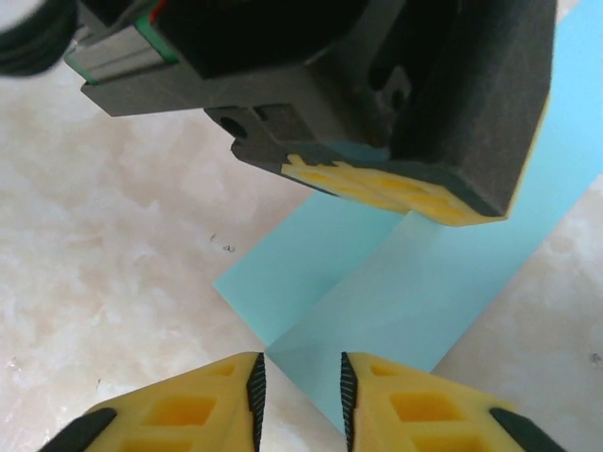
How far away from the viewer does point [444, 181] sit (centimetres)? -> 5.9 centimetres
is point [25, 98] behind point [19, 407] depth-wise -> yes
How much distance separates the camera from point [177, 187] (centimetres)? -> 18.9 centimetres
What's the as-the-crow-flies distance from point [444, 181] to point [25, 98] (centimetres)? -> 23.6 centimetres
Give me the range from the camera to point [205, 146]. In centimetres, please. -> 19.6 centimetres
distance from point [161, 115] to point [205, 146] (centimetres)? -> 3.2 centimetres
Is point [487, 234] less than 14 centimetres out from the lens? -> no
